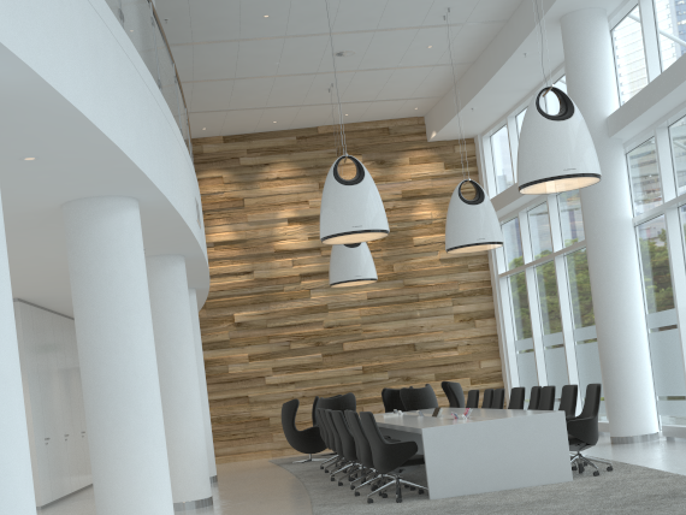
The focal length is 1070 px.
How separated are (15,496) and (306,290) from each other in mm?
16811

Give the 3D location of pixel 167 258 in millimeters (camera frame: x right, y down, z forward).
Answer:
(-2124, 15, 13055)

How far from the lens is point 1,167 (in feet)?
25.7

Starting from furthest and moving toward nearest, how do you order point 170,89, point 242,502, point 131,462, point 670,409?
point 670,409
point 242,502
point 170,89
point 131,462

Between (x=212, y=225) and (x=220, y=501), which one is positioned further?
(x=212, y=225)

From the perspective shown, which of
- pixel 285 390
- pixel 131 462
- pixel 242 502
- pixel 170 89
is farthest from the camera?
pixel 285 390

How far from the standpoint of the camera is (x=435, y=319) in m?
22.2

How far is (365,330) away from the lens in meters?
22.1

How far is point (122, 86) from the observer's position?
8086mm

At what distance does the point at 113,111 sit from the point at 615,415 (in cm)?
961

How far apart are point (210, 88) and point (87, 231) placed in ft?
33.6

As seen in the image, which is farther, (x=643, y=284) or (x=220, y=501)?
(x=643, y=284)

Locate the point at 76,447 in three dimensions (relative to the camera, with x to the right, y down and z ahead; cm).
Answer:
(-459, 326, 1821)

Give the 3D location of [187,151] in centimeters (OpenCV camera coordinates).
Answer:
(-178, -120, 1240)

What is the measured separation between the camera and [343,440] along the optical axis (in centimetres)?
1333

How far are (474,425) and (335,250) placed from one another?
8.76 metres

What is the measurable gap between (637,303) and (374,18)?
5783 millimetres

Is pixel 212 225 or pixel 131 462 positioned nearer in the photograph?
pixel 131 462

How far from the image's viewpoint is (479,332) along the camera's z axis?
22.2 m

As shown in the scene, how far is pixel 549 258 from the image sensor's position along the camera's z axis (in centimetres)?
1930

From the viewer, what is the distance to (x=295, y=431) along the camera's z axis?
1851 centimetres

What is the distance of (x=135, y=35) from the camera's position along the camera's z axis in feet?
30.7

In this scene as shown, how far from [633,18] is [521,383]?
868cm
